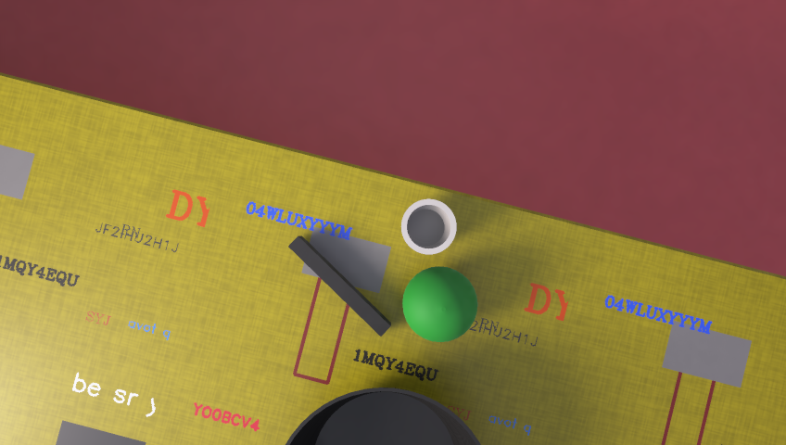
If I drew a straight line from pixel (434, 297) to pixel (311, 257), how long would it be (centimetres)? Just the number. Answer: 7.8
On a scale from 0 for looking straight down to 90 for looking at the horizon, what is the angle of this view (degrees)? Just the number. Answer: 2
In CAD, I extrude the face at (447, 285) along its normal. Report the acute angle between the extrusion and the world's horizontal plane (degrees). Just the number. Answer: 53
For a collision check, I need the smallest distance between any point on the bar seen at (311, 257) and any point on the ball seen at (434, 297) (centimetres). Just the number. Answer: 1.1
